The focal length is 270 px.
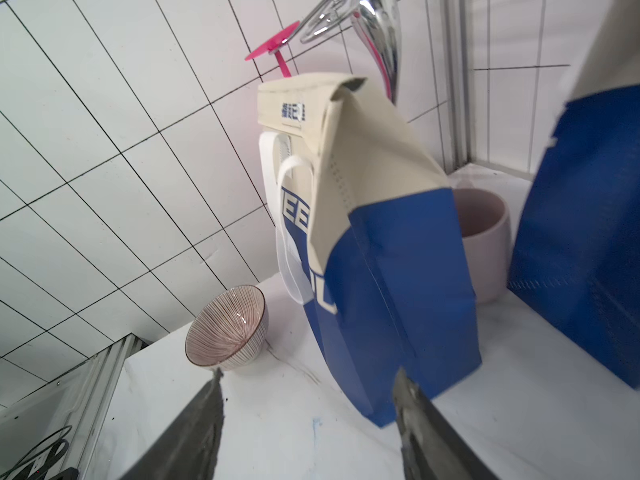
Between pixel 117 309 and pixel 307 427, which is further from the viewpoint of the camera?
pixel 117 309

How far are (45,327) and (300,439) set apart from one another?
0.481 metres

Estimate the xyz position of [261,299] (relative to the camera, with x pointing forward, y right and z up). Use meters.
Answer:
(0.357, -0.079, -0.074)

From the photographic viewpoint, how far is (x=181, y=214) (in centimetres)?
43.4

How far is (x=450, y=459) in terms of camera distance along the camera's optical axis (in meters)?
0.063

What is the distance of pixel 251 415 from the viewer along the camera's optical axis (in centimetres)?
29.8

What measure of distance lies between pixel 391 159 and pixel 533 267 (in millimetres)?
200

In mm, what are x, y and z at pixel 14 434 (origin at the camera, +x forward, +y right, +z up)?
(409, -495, -295)

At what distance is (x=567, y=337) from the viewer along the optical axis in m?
0.252

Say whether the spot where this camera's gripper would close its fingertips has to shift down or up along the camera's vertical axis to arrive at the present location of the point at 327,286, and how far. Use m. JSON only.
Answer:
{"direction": "up", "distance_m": 0.025}

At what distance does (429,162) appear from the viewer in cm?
14.4

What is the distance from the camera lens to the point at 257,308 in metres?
0.372

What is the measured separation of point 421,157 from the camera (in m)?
0.142

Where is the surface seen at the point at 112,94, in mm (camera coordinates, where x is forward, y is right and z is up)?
(339, -273, 178)

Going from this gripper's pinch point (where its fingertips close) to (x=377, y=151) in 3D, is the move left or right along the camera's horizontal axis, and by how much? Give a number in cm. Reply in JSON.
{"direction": "right", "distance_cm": 3.2}

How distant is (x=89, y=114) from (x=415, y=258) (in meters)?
0.433

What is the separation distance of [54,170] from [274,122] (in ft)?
1.222

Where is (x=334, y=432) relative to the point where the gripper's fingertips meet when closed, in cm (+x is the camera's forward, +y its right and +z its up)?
(16.2, 1.8, -12.1)

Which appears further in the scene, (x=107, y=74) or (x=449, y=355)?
(x=107, y=74)

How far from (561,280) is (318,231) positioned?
0.222 m

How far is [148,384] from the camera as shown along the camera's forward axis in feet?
1.276

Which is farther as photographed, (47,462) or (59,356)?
(59,356)

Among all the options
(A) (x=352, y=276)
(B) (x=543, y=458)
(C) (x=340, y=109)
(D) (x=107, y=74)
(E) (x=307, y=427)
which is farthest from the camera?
(D) (x=107, y=74)

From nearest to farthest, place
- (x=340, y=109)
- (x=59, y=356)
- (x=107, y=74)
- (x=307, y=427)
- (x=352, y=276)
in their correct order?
(x=340, y=109), (x=352, y=276), (x=307, y=427), (x=107, y=74), (x=59, y=356)

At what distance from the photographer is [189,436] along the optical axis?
67mm

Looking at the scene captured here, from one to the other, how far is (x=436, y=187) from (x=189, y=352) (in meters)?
0.330

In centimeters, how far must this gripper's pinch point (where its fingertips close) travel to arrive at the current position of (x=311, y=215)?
7.2
